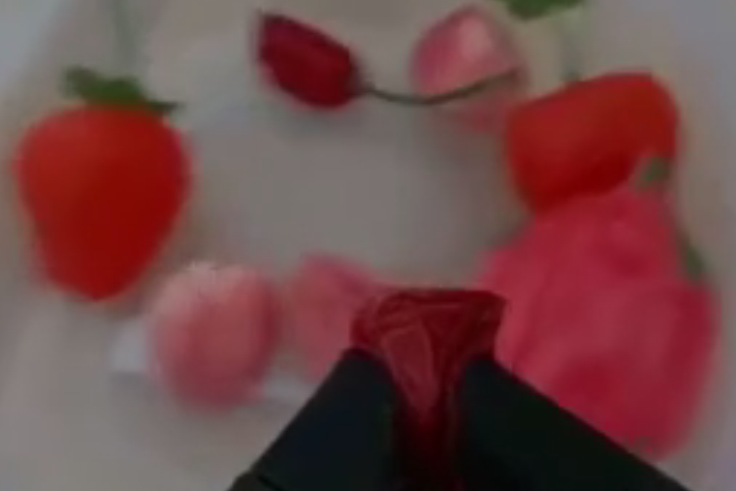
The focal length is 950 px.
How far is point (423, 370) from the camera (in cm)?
9.9
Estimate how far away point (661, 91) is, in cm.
20.6
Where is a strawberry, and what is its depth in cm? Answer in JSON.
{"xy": [100, 187], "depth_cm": 19.7}
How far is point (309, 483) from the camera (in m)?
0.073
